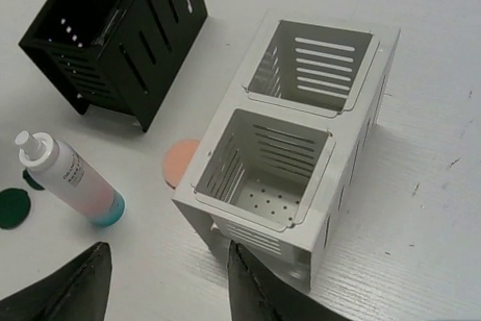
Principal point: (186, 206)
[request] Where would the small white bottle be in the camera's coordinate system (x right, y down, z forward)? Give x, y, z in cm.
[reply] (-11.5, -3.8, 34.6)
